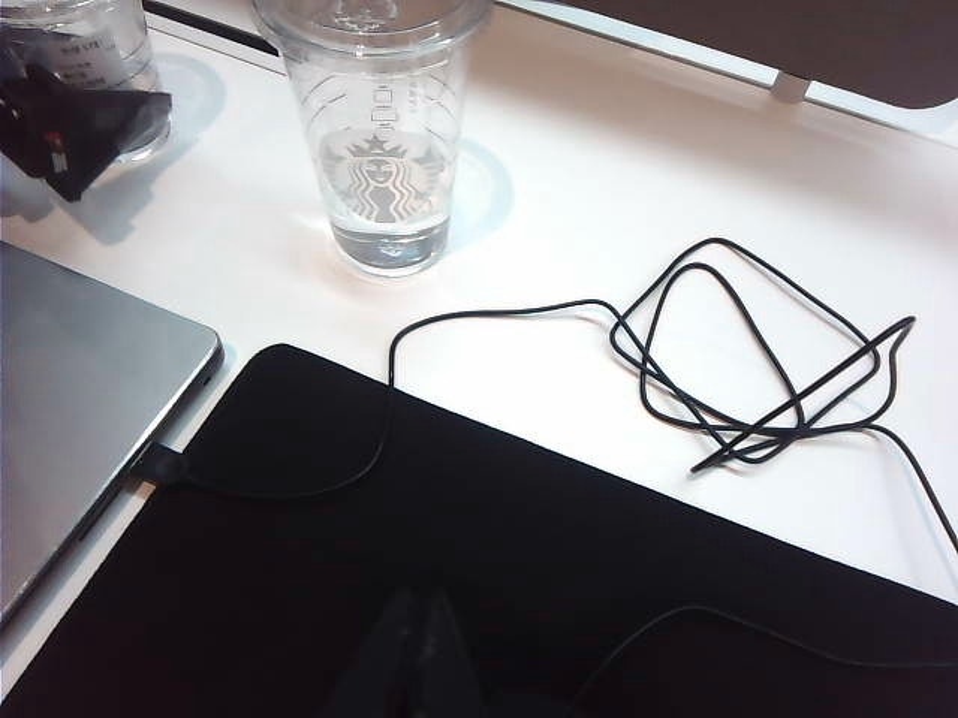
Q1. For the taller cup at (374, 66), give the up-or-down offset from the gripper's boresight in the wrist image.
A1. up by 0.04 m

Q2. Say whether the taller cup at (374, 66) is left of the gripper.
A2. yes

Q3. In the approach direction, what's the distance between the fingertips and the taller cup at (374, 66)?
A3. 0.22 m

